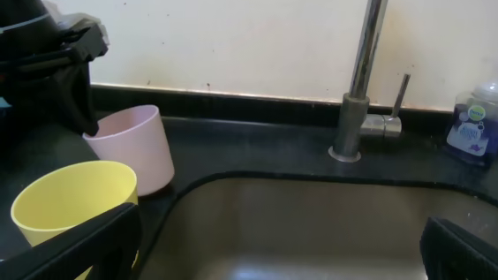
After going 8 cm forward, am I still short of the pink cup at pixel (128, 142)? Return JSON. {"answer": true}
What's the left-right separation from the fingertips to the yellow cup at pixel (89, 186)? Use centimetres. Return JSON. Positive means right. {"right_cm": -17.1}
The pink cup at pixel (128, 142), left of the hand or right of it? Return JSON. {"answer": "left"}
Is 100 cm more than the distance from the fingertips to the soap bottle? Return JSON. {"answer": true}
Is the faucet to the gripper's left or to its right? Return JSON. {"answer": "right"}
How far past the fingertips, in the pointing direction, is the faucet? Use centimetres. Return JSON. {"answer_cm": 28.2}
